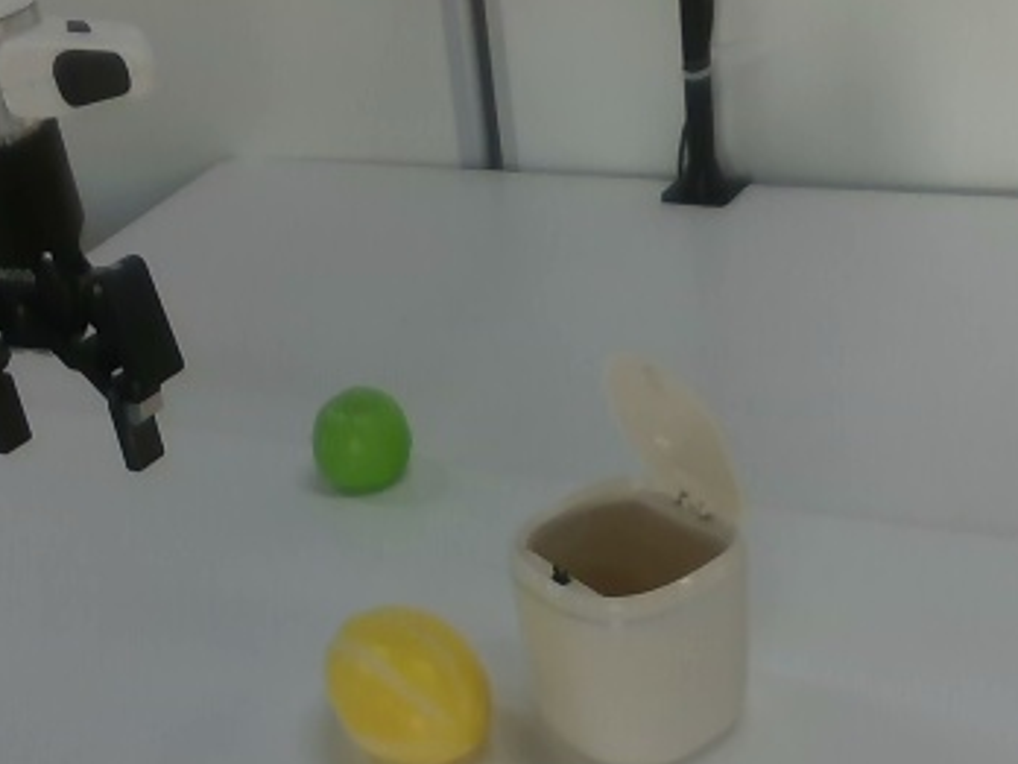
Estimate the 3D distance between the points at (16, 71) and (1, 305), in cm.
12.2
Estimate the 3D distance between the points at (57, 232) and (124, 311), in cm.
4.8
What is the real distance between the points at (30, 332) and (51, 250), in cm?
4.4
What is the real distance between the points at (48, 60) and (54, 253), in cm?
8.7
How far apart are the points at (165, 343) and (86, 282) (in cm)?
4.5
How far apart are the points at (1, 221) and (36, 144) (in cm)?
3.8
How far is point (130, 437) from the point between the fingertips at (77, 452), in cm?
5.3
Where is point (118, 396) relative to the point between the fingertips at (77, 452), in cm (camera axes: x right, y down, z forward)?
3.1, -2.3, -5.7
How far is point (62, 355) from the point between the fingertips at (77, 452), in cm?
7.3
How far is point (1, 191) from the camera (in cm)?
78.9
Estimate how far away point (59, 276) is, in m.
0.81
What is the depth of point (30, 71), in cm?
76.9
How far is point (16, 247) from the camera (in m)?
0.80
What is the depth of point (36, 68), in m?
0.77
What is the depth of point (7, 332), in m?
0.85
